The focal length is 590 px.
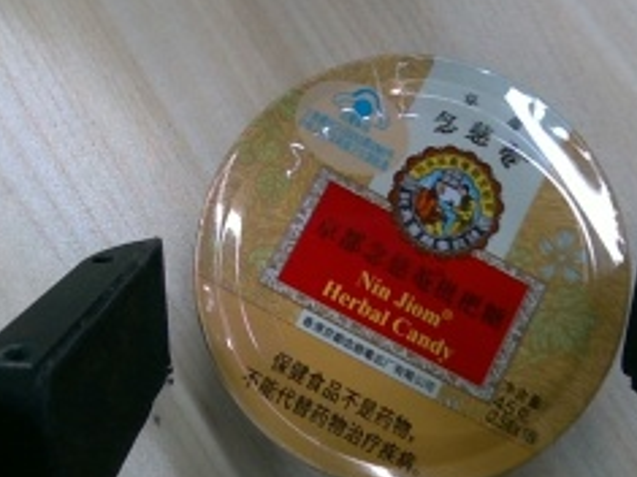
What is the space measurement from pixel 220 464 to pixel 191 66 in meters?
0.080

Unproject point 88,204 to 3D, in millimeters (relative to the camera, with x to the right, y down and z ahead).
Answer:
(-46, -7, 119)

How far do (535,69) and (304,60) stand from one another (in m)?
0.049

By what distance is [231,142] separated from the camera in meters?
0.121

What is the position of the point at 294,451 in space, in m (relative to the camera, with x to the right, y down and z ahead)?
(-0.004, 0.033, 0.092)

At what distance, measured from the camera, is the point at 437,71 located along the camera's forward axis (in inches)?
3.83

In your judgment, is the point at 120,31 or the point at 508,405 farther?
the point at 120,31

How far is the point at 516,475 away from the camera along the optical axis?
11.7 centimetres

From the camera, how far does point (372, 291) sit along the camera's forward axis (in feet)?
0.310

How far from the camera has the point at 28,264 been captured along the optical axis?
0.387ft

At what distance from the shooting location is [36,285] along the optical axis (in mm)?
118

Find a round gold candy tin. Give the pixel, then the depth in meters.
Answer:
(410, 269), 0.095 meters

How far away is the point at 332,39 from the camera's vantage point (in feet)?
0.403

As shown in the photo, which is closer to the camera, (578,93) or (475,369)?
(475,369)

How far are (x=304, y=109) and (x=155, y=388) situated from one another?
50 mm

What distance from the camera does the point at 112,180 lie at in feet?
0.392

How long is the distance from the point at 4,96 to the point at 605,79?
0.412 feet
